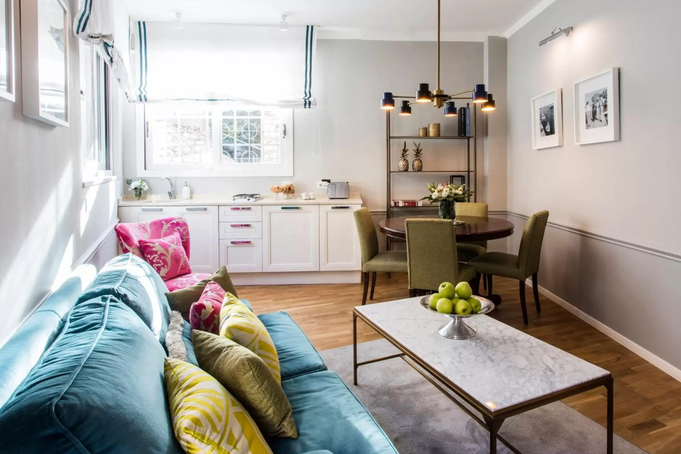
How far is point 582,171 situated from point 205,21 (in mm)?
3920

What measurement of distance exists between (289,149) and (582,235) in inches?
120

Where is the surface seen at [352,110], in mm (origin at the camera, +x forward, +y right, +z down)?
(5094, 133, -1305)

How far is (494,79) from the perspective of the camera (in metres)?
5.02

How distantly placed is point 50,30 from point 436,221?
2.46 metres

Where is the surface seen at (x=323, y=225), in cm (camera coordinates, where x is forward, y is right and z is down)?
(477, -17, -2)

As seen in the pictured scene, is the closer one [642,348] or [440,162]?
[642,348]

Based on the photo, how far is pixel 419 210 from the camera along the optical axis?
17.0 feet

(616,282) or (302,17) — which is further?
(302,17)

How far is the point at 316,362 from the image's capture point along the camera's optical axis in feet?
6.18

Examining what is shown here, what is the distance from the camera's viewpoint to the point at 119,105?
457cm

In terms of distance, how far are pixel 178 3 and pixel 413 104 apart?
258 cm

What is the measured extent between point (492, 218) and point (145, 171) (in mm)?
3606

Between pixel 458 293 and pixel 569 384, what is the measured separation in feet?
1.78

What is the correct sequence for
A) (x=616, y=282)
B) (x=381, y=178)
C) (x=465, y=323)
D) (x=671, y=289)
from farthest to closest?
(x=381, y=178) → (x=616, y=282) → (x=671, y=289) → (x=465, y=323)

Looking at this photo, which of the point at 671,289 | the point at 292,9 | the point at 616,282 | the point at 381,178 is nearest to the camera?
the point at 671,289

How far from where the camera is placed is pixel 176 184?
496 cm

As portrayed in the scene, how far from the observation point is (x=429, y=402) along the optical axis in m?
2.34

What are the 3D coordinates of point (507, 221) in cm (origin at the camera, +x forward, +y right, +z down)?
(393, 145, -5)

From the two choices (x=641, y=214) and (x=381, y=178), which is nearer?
(x=641, y=214)

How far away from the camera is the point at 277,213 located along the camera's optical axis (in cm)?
471

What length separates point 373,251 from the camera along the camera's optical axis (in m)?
4.10

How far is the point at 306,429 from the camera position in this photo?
1404mm
